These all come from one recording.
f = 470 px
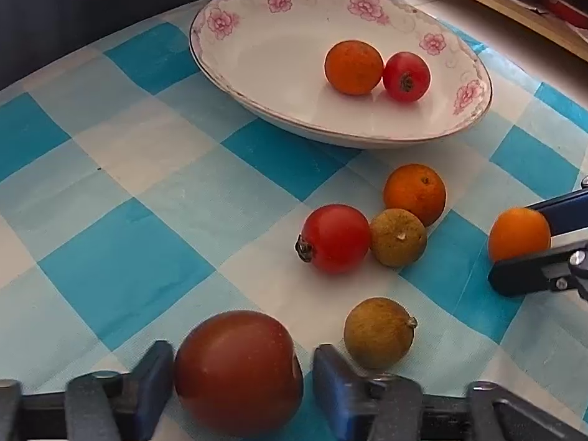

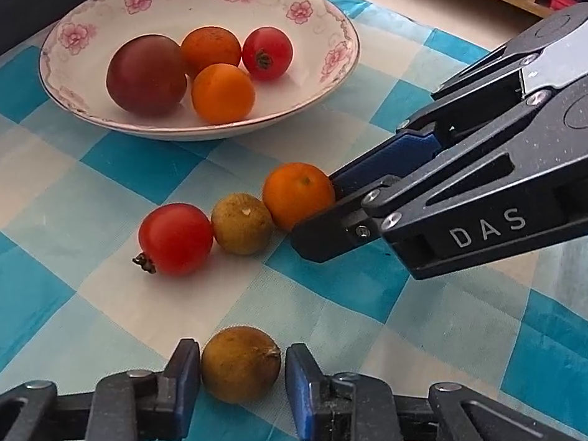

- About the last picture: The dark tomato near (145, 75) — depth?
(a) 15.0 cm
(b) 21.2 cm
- b
